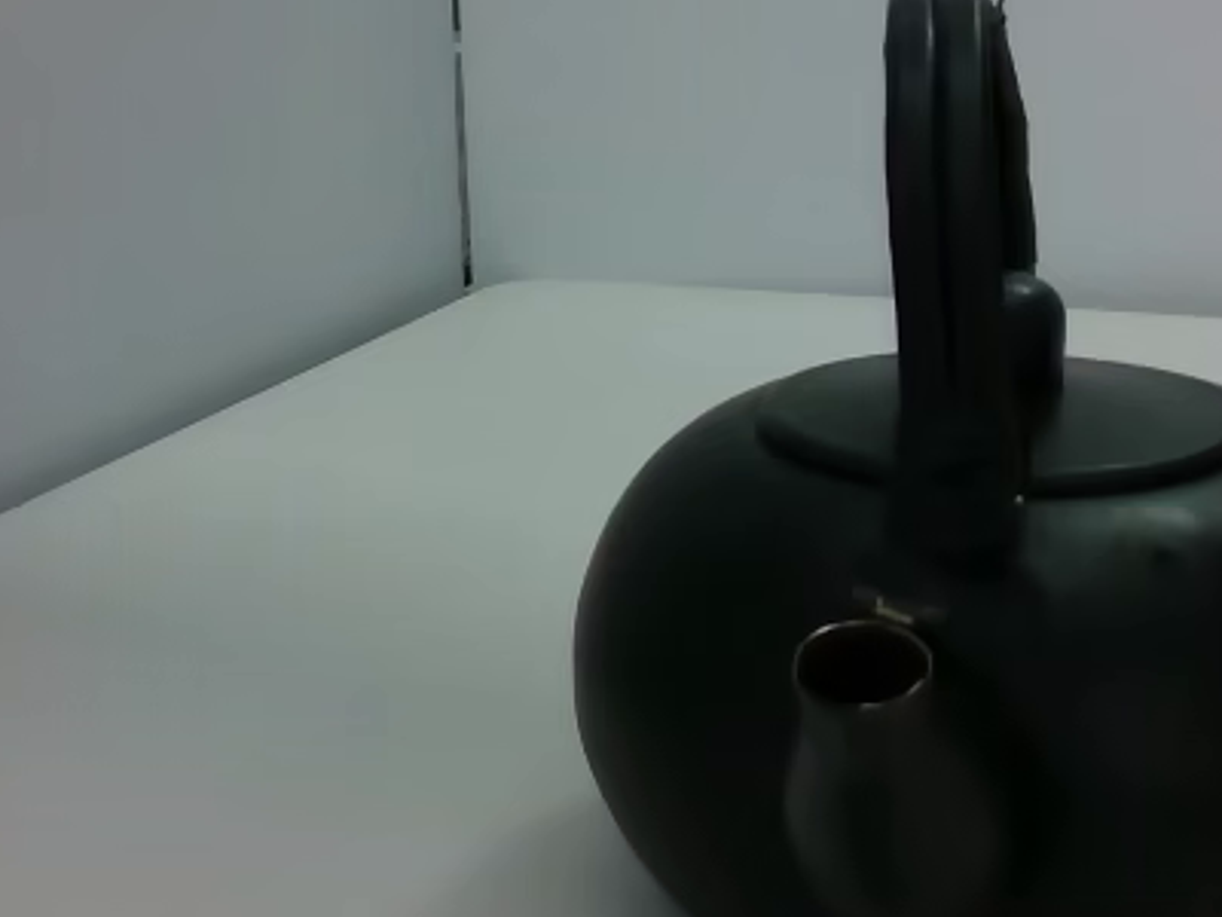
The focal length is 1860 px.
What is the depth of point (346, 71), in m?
0.727
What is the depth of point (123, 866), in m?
0.355
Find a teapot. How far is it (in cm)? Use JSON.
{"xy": [985, 634], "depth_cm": 24.9}
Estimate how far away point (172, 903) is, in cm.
34.0
